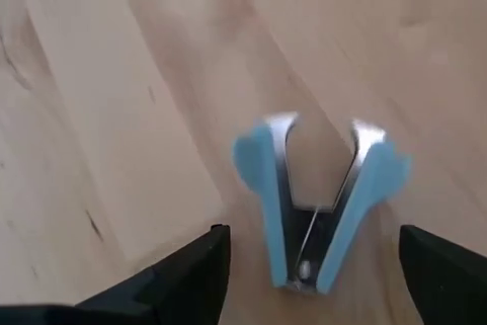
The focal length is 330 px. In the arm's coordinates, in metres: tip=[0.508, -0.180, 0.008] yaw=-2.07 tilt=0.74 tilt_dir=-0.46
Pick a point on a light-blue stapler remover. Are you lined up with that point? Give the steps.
Light-blue stapler remover: pixel (277, 230)
Going straight down, the gripper lands at: (318, 242)
Error right in the picture ~ -0.013 m
Error up in the picture ~ 0.002 m
Picture right, in the arm's axes = (cos(yaw), sin(yaw)) = (cos(-2.07), sin(-2.07)) = (-0.479, -0.878)
Picture up, in the arm's axes = (-sin(yaw), cos(yaw)) = (0.878, -0.479)
Move = error right * picture right + error up * picture up = -0.013 * (-0.479, -0.878) + 0.002 * (0.878, -0.479) = (0.008, 0.010) m
New position = tip + move = (0.508, -0.180) + (0.008, 0.010) = (0.516, -0.170) m
Distance to move = sqrt(0.008**2 + 0.010**2) = 0.013 m
Lined up (within 0.02 m)? 0.013 < 0.02, so yes
